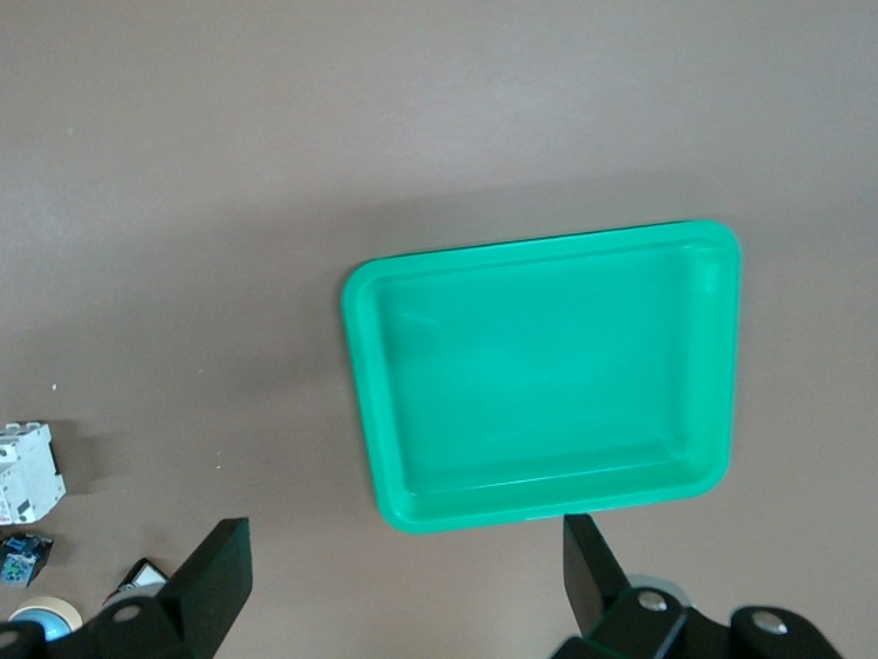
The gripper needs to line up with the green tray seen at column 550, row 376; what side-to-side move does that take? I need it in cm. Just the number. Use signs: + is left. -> -11.4
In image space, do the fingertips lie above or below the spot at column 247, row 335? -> below
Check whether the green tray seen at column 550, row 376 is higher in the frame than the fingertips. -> yes
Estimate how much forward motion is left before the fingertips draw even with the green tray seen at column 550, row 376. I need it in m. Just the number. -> 0.325
